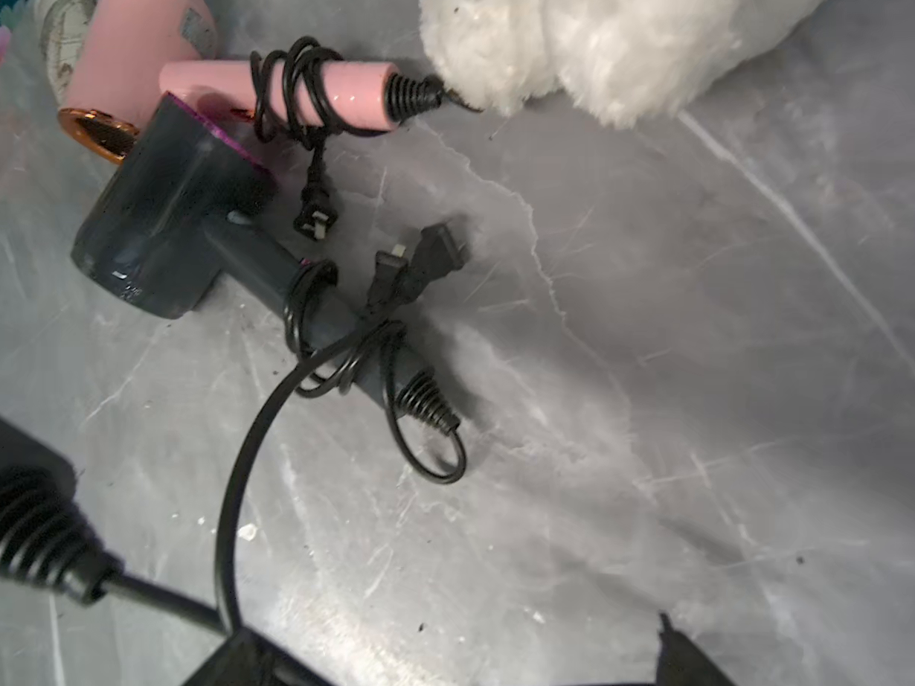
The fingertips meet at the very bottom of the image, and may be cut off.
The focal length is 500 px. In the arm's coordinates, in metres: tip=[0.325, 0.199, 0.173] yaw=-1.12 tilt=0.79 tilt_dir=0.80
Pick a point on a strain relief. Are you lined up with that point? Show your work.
Strain relief: at (13, 528)
Where the gripper would land if lowered straight down: (550, 578)
Error right in the image ≈ -0.098 m
Error up in the image ≈ 0.022 m
Image right, in the arm's axes = (cos(yaw), sin(yaw)) = (cos(-1.12), sin(-1.12)) = (0.436, -0.900)
Image up, in the arm's axes = (-sin(yaw), cos(yaw)) = (0.900, 0.436)
Move = error right × image right + error up × image up = -0.098 × (0.436, -0.900) + 0.022 × (0.900, 0.436) = (-0.023, 0.098) m
Target = tip + move = (0.325, 0.199) + (-0.023, 0.098) = (0.302, 0.297) m
Length of the move = √((-0.023)² + 0.098²) = 0.101 m
Lined up (within 0.02 m)? 0.101 ≥ 0.02, so no
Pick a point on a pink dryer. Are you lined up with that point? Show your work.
Pink dryer: at (145, 42)
Where the gripper would land if lowered straight down: (550, 578)
Error right in the image ≈ -0.237 m
Error up in the image ≈ 0.306 m
Image right, in the arm's axes = (cos(yaw), sin(yaw)) = (cos(-1.12), sin(-1.12)) = (0.436, -0.900)
Image up, in the arm's axes = (-sin(yaw), cos(yaw)) = (0.900, 0.436)
Move = error right × image right + error up × image up = -0.237 × (0.436, -0.900) + 0.306 × (0.900, 0.436) = (0.172, 0.347) m
Target = tip + move = (0.325, 0.199) + (0.172, 0.347) = (0.497, 0.546) m
Length of the move = √(0.172² + 0.347²) = 0.387 m
Lined up (within 0.02 m)? 0.387 ≥ 0.02, so no
